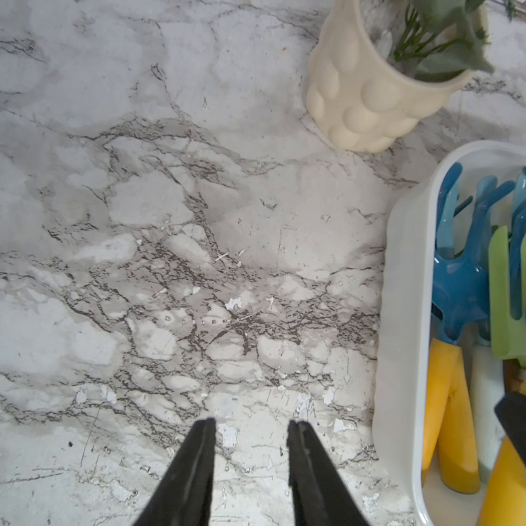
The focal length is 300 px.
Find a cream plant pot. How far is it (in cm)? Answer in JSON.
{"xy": [367, 103], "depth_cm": 18.8}
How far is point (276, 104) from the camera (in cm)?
24.2
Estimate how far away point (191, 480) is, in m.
0.07
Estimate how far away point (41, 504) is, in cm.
19.5
